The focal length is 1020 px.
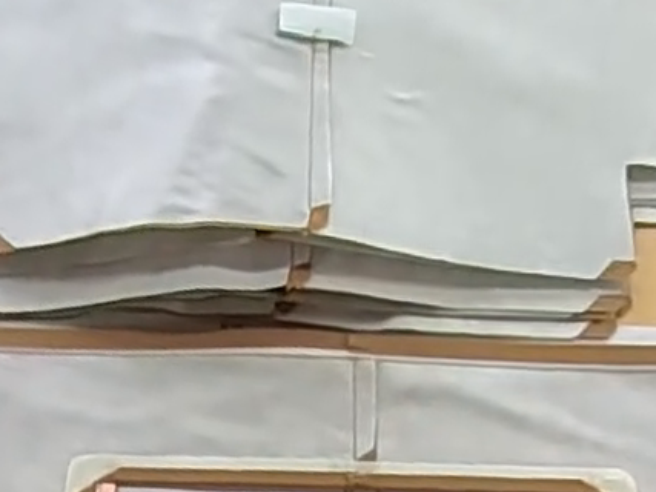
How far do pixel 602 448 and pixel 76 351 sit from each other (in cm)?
19.8

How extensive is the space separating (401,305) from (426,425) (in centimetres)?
4.8

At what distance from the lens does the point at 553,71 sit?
0.444m

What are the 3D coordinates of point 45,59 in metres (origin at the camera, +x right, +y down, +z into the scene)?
(-0.120, -0.079, 0.433)

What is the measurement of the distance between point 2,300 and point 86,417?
6.1cm

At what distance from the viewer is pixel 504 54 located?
447mm

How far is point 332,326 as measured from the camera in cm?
38.6

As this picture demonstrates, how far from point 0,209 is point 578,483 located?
243 mm

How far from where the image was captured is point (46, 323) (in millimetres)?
387

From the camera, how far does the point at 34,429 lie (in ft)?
1.185

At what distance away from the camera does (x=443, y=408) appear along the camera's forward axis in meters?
0.373

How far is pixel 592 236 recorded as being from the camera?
1.337ft

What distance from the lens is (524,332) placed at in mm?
394

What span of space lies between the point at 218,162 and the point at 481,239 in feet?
0.348

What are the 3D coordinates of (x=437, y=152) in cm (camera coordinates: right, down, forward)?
(4.3, -3.7, 41.4)

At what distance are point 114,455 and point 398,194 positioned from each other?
14.7 centimetres

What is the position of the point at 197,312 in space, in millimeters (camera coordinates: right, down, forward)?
(-50, 26, 386)

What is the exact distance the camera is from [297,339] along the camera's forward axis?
0.384m
